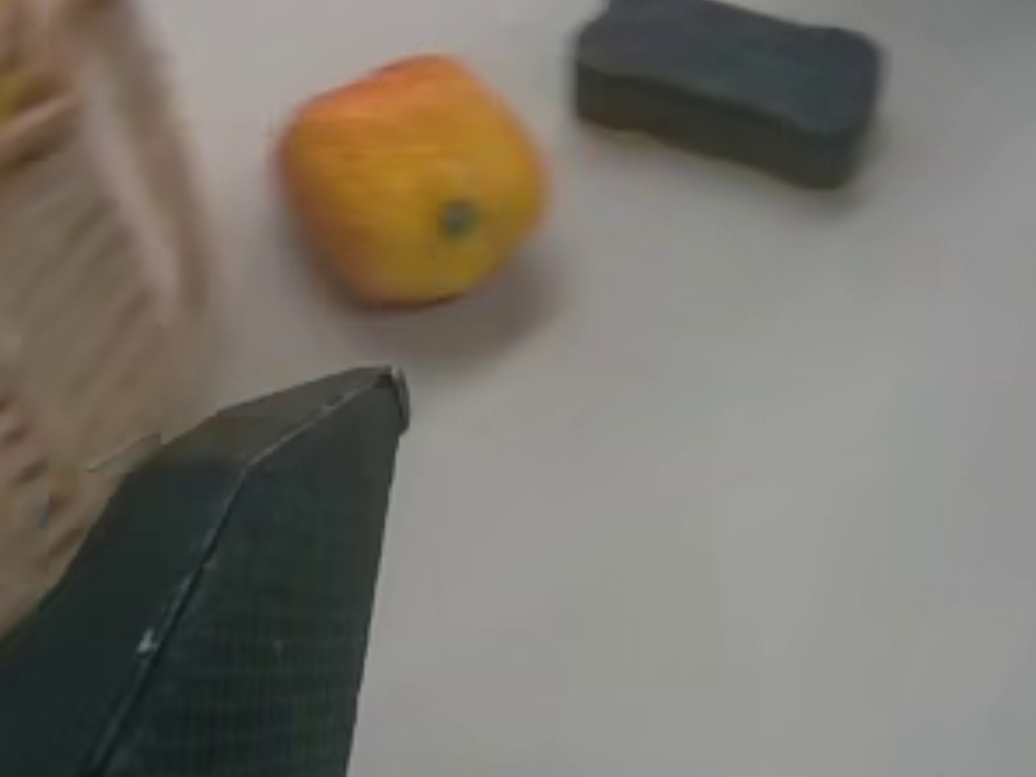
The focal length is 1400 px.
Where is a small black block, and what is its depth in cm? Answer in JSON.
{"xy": [715, 78], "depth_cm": 30.8}
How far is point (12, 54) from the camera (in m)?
0.181
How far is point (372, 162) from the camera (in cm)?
25.9
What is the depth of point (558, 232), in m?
0.311
